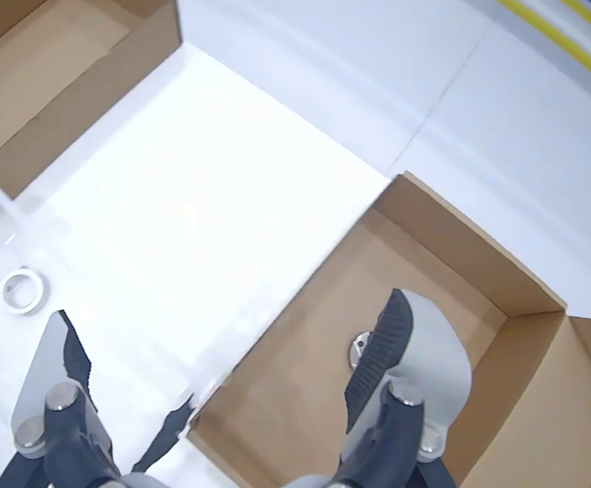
From where the camera stands, is the spot at (483, 413) or the spot at (515, 194) closer?
(1) the spot at (515, 194)
(2) the spot at (483, 413)
2
Quick one: depth of the spot at (89, 468)?
(1) 4.7 inches
(2) 1.0 inches
(3) 10.2 inches
(4) 2.2 inches
4
What depth does the camera see the spot at (295, 289) at?
(1) 28.7 inches
(2) 13.9 inches
2
which of the spot at (257, 29) and the spot at (251, 136) does the camera see from farther away
(1) the spot at (257, 29)
(2) the spot at (251, 136)
1
Could you tell me how far apart the spot at (251, 136) and the spot at (295, 289) really are?
(1) 7.9 inches
(2) 2.2 inches
(3) 14.8 inches
(4) 4.2 inches
1
